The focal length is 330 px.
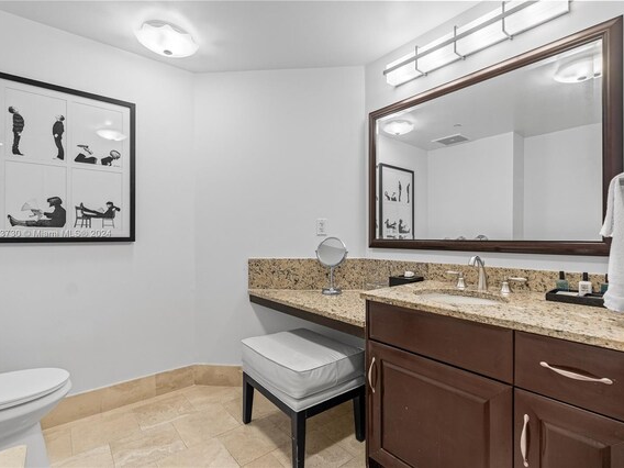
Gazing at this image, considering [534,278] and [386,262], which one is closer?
[534,278]

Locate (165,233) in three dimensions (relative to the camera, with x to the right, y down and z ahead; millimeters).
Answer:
(-1013, -4, 2334)

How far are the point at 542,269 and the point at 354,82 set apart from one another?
1.63 meters

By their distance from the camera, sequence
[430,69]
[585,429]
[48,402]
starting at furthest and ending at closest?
[430,69] → [48,402] → [585,429]

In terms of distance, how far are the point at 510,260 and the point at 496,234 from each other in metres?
0.14

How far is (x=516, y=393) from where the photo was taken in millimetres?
985

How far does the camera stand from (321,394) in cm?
156

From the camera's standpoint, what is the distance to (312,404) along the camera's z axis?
1.53 metres

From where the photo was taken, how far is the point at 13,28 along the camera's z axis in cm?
183

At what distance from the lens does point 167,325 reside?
2353 mm

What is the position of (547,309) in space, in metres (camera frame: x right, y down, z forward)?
(0.82, 0.26, 1.13)

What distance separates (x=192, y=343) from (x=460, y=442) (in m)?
1.92

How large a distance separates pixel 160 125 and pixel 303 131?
0.98 m

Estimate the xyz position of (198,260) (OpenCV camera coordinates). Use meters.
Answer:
(-0.83, 0.20, 2.45)

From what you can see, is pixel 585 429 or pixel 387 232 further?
pixel 387 232

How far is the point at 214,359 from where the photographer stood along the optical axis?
2.44 metres

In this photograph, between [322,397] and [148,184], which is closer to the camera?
[322,397]

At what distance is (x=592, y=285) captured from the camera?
1284 millimetres

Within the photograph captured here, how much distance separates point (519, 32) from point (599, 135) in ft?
2.01

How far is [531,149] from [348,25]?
1171 millimetres

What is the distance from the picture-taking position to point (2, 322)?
5.97ft

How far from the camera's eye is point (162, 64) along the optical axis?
231 centimetres

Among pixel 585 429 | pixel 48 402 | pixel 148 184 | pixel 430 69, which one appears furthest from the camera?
pixel 148 184
